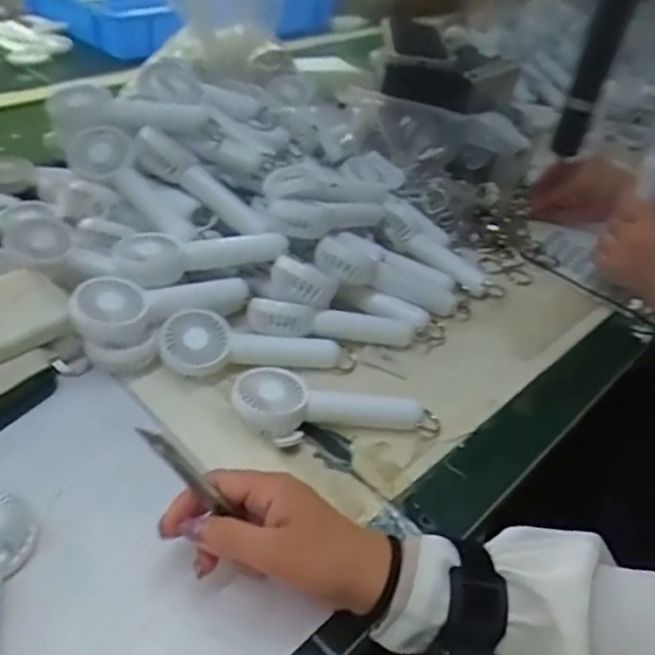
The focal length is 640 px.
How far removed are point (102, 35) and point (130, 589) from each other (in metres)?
1.000

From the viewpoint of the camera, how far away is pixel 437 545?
384 millimetres

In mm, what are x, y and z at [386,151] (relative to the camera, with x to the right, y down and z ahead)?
(74, -221, 799)

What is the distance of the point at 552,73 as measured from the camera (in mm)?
1116

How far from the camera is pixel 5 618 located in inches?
14.63

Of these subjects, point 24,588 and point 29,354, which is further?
point 29,354

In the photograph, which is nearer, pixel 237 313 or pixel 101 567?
pixel 101 567

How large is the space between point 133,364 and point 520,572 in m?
0.329

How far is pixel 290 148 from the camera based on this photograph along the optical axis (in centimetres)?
68.2

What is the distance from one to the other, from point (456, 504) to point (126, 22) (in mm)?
955

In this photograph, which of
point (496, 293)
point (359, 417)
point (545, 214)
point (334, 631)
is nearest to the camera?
point (334, 631)

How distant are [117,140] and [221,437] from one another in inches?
12.22

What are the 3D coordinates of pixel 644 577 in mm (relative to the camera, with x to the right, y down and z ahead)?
(194, 153, 389)

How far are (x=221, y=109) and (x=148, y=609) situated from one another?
476 mm

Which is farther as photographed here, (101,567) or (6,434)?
(6,434)

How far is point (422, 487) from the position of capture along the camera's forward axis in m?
0.473

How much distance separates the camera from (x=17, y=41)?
1.082 metres

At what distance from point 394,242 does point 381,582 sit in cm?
40.1

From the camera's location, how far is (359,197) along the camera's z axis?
665mm

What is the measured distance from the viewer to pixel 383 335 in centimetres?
57.8

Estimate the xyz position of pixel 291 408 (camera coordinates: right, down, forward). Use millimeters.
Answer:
(-27, 61, 475)

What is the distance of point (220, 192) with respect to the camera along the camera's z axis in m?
0.600

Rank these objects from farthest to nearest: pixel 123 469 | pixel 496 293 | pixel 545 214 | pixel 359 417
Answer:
pixel 545 214 → pixel 496 293 → pixel 359 417 → pixel 123 469
